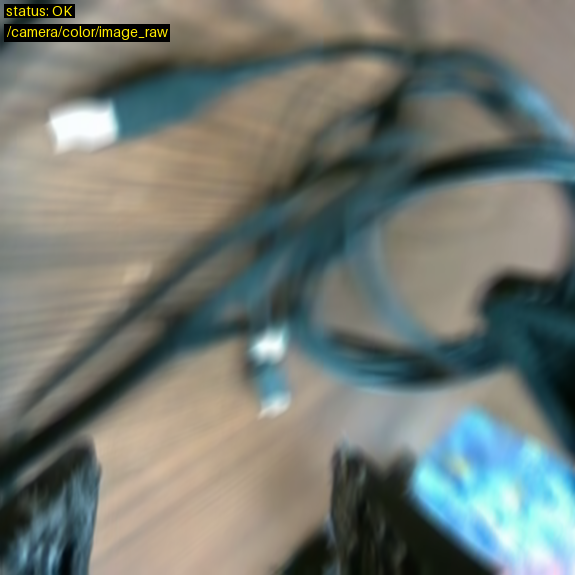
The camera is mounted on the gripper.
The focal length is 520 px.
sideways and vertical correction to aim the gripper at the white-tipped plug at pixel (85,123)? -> 0.028 m left, then 0.055 m up
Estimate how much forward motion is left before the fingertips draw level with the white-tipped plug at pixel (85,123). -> 0.043 m
